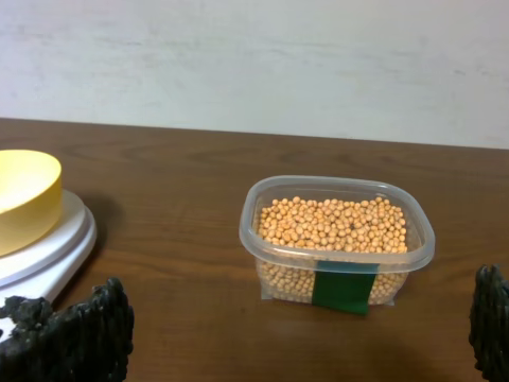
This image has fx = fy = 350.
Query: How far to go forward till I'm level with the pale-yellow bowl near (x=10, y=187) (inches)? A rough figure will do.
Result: 9 in
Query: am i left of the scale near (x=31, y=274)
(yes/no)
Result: No
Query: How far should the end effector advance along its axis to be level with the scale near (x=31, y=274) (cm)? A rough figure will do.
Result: 15 cm
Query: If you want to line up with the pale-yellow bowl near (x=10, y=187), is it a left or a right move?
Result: Left
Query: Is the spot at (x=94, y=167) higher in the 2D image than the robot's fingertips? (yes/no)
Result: Yes
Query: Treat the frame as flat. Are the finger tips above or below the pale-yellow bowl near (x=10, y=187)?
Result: Below
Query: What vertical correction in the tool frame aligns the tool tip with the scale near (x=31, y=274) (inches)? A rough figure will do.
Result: Down: 4 in
